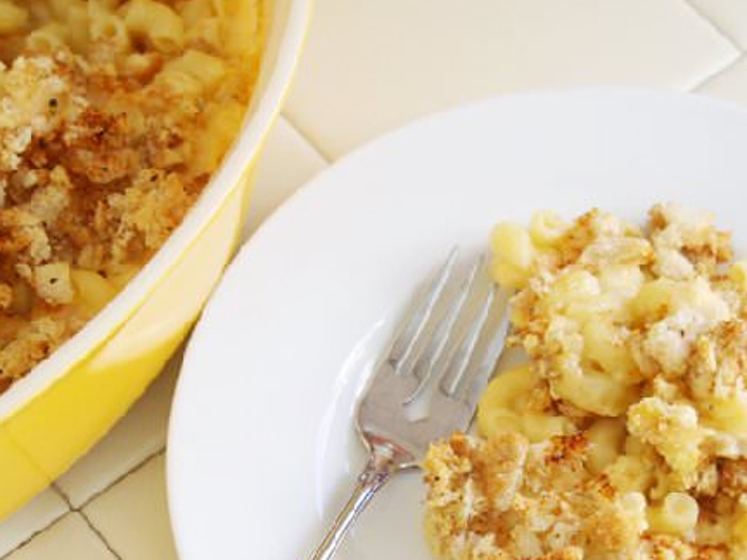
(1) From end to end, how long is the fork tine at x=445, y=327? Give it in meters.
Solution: 0.044 meters
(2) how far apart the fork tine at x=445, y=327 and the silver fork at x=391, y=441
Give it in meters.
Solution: 0.041 meters
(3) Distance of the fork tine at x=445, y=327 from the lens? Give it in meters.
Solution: 0.638 meters
